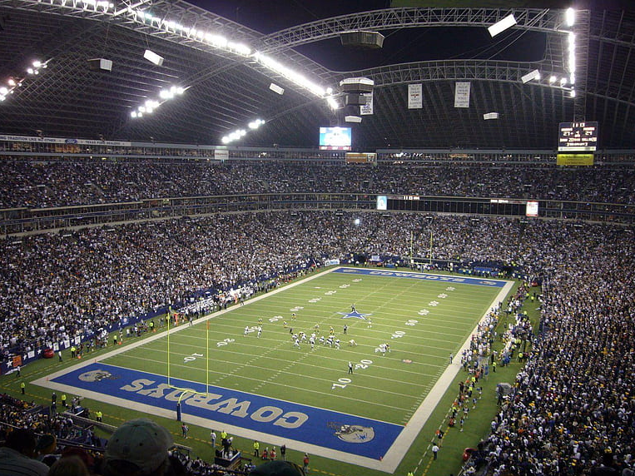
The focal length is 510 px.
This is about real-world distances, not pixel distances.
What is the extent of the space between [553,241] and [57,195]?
174 ft

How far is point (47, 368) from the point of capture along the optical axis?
98.8 ft

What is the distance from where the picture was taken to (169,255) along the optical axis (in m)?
50.3

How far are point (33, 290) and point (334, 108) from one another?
131ft

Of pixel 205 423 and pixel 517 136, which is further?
pixel 517 136

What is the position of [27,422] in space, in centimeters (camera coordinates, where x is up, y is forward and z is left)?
(-692, 1899, 1090)

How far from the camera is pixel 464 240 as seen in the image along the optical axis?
64.5 meters

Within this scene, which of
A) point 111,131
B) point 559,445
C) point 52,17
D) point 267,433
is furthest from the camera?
point 111,131

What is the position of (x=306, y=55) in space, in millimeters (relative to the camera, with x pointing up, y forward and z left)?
(19459, 54877, 1166)

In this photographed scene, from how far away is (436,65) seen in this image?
54.1 metres

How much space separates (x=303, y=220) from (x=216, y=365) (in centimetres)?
4408

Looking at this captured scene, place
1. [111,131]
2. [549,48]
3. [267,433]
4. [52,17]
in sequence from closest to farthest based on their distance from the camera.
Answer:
[267,433] < [52,17] < [549,48] < [111,131]

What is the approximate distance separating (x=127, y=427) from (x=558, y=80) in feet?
178

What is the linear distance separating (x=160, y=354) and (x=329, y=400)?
495 inches

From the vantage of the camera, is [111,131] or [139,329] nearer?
[139,329]

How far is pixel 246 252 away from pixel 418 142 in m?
32.5

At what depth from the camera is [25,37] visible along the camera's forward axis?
1399 inches

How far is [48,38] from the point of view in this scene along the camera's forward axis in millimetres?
35917

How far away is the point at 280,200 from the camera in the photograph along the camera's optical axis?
7509cm

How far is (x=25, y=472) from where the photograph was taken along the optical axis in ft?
11.1

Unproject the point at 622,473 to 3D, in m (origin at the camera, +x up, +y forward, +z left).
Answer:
(-4.12, 8.95, -5.33)

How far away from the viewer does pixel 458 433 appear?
2303 cm

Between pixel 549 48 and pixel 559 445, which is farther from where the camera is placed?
pixel 549 48
